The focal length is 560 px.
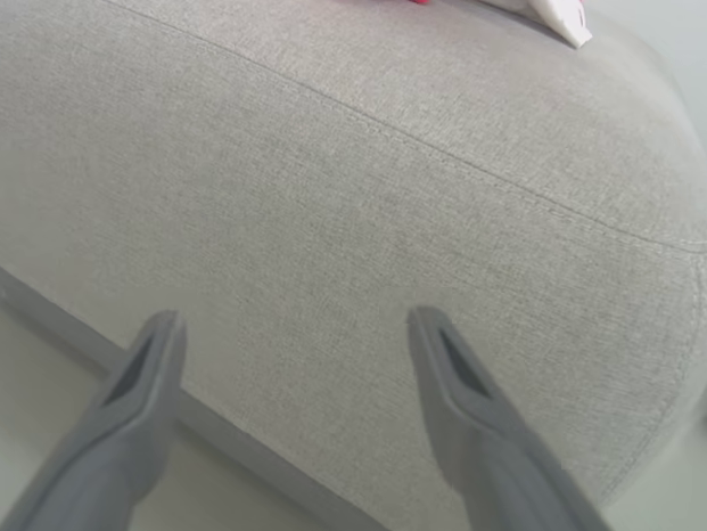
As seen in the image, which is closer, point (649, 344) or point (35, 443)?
point (649, 344)

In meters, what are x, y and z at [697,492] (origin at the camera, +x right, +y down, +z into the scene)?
(0.377, 0.249, 0.613)

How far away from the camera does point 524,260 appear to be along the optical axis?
0.26 m

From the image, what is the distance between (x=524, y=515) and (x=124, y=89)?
0.31 meters

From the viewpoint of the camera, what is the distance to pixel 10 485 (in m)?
0.38

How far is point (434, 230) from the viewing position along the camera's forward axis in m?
0.27

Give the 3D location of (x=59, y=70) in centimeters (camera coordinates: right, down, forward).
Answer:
(-17.5, -11.8, 31.9)

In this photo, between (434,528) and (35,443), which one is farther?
(35,443)

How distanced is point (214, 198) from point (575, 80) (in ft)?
0.78

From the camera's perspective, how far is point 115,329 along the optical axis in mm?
370

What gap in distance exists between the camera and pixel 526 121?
0.959 feet

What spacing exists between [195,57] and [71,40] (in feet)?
0.28

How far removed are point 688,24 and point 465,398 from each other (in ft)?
5.10

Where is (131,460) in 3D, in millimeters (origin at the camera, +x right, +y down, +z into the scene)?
(-30, 27, 72)

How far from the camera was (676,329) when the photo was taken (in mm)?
266

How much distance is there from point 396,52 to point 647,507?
0.54 meters

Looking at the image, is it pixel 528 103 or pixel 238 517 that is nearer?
pixel 528 103

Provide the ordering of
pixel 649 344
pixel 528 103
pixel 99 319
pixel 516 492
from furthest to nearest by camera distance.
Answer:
pixel 99 319 → pixel 528 103 → pixel 649 344 → pixel 516 492

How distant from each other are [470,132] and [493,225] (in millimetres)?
50

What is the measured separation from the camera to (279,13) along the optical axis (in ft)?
1.05

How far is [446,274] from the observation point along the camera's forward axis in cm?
26.8

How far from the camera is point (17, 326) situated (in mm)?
510

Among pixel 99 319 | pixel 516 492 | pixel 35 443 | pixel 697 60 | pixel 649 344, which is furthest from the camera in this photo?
pixel 697 60
